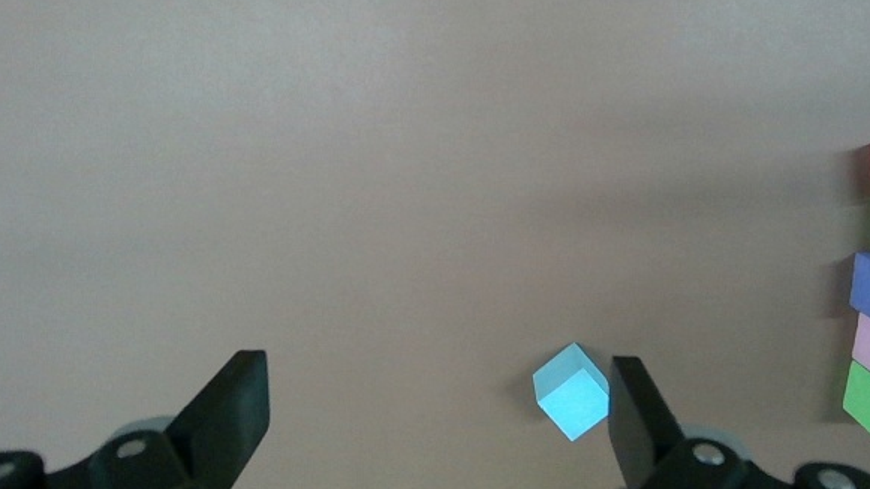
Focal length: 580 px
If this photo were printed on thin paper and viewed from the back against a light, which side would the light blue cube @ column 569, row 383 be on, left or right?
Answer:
left
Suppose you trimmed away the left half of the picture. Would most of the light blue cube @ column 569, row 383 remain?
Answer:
yes
